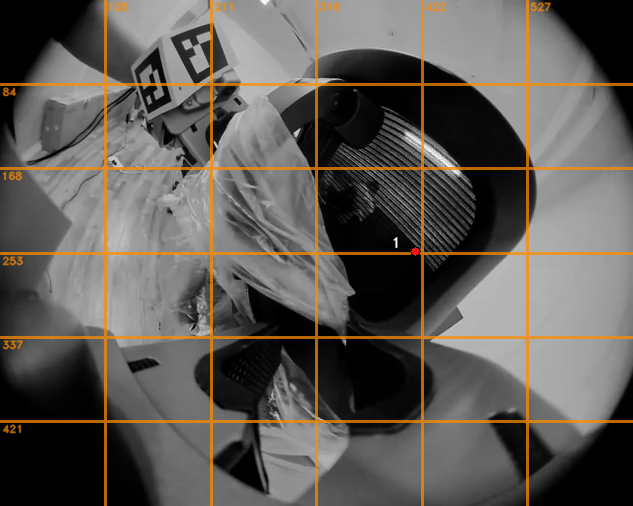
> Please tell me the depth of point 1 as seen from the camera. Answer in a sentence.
Seen from the camera, point 1 lies at a depth of 57.2 centimeters.
